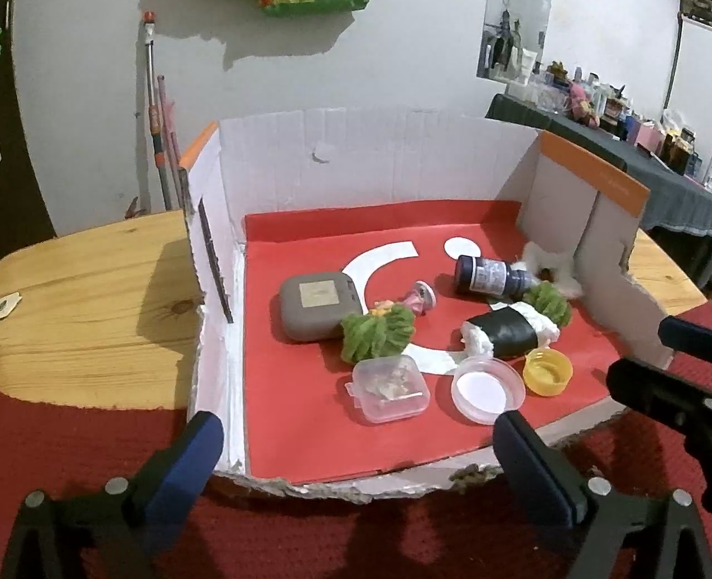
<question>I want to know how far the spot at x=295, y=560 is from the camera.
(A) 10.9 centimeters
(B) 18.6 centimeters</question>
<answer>A</answer>
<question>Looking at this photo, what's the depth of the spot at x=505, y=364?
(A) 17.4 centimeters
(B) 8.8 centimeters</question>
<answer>A</answer>
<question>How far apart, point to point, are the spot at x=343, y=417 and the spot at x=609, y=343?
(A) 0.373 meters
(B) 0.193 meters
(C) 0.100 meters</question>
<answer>B</answer>
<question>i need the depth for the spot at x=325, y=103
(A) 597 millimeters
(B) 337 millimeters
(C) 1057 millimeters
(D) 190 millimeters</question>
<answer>C</answer>
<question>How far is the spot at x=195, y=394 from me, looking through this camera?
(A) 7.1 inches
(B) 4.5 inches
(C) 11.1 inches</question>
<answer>B</answer>
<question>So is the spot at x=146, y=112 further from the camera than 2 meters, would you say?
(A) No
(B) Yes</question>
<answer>A</answer>
